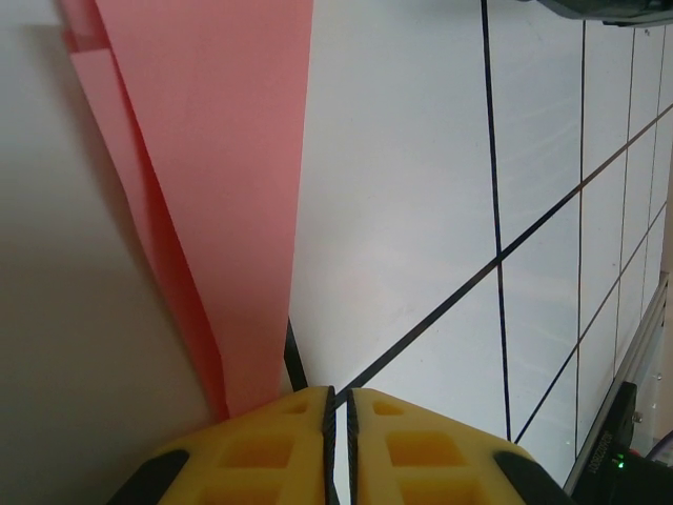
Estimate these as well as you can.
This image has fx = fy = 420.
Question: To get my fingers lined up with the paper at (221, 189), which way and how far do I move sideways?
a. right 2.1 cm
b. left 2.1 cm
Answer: b.

